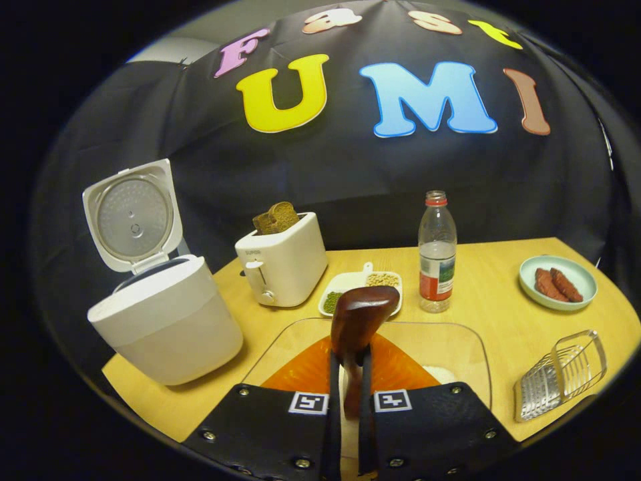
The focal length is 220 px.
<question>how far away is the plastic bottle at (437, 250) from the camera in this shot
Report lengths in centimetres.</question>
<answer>27.6 centimetres</answer>
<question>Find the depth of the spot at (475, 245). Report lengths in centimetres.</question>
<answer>49.8 centimetres</answer>
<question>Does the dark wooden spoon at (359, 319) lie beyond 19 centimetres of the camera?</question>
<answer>no</answer>
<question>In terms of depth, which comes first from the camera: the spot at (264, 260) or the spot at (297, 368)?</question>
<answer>the spot at (297, 368)</answer>
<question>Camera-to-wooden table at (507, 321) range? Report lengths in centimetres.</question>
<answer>22.6 centimetres</answer>
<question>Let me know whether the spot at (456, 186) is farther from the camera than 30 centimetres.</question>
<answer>yes</answer>
